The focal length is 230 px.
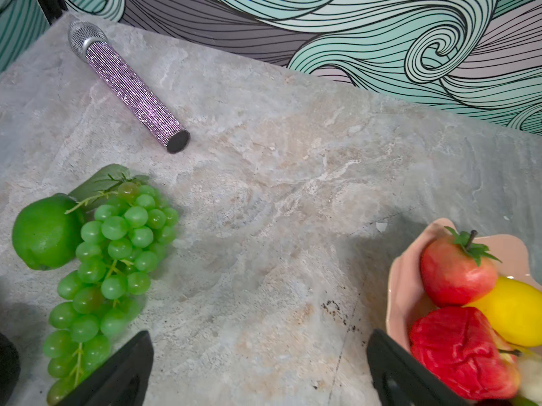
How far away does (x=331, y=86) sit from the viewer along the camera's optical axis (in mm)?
470

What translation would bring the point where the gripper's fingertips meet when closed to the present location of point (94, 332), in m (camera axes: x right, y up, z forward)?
(-0.131, -0.040, 0.074)

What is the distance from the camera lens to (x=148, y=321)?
207 mm

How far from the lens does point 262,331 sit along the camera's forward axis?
22.7cm

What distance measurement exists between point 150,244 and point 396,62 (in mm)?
553

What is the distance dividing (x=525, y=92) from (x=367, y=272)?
0.572 metres

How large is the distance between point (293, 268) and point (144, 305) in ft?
0.522

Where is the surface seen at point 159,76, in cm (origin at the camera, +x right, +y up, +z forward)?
(-18.4, 19.4, 37.0)

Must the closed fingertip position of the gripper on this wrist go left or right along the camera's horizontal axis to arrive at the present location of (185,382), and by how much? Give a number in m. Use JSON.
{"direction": "left", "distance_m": 0.069}

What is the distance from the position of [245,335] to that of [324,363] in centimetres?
8.4

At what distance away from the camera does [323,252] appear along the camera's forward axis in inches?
11.28

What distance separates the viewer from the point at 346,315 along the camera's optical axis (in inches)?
10.06

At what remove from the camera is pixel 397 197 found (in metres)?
0.364

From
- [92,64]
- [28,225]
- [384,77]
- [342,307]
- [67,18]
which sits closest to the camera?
[28,225]

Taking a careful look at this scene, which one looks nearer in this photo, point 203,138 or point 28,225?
point 28,225

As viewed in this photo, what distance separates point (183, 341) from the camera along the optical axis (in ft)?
0.677

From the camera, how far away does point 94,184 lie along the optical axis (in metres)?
0.197

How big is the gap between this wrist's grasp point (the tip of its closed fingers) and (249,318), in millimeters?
150

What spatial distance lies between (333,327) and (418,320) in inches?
3.30

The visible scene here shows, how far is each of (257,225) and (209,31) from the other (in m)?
0.392

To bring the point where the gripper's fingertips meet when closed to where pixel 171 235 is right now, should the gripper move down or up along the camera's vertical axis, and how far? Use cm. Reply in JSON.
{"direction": "up", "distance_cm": 2.2}

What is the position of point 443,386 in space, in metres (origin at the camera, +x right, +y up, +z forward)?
(0.048, -0.048, 0.065)

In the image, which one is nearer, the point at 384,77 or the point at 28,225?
the point at 28,225

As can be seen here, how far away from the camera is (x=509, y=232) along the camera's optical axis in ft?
1.266

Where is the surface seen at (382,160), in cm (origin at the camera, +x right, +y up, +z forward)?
(18.8, 6.6, 39.7)

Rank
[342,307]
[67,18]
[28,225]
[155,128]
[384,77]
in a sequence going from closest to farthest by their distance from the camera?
1. [28,225]
2. [342,307]
3. [155,128]
4. [67,18]
5. [384,77]
